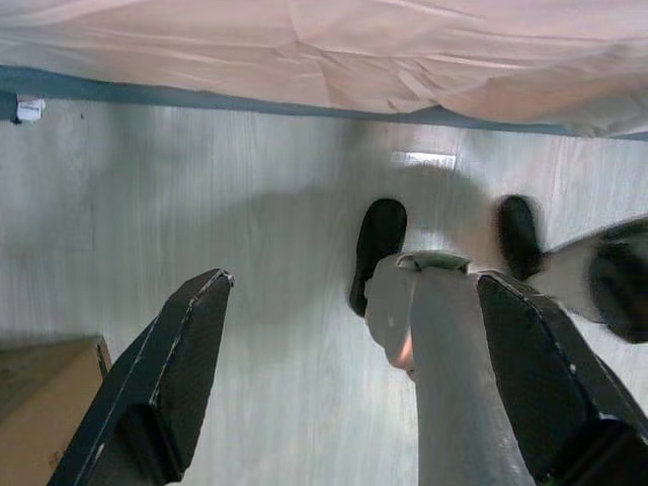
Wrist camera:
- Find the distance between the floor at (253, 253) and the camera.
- In this image, the depth of the floor at (253, 253) is roughly 63.6 cm.
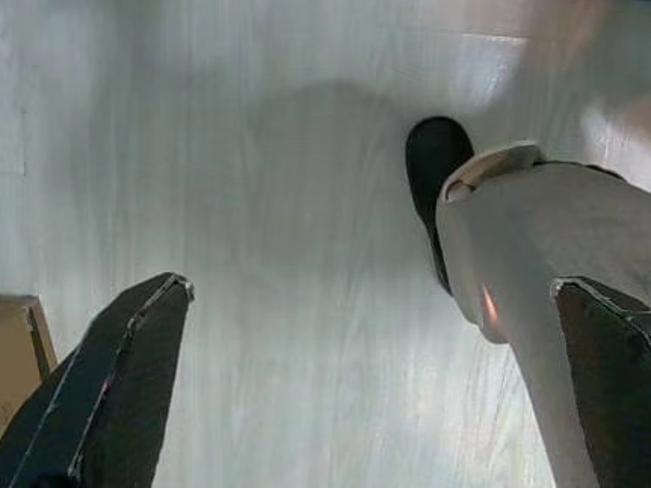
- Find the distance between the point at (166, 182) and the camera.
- In this image, the depth of the point at (166, 182) is roughly 65.9 cm.
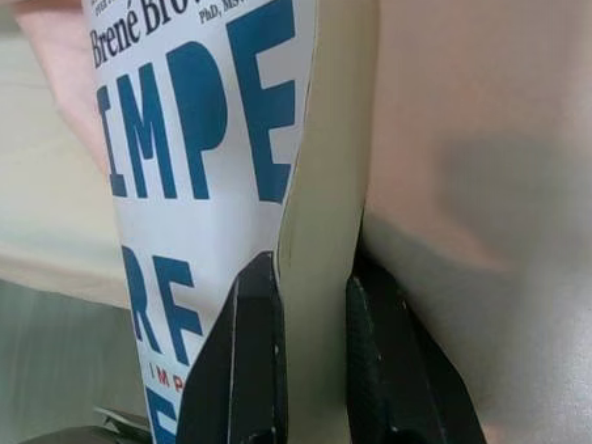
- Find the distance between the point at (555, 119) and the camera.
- In this image, the depth of the point at (555, 119) is roughly 7.6 cm.
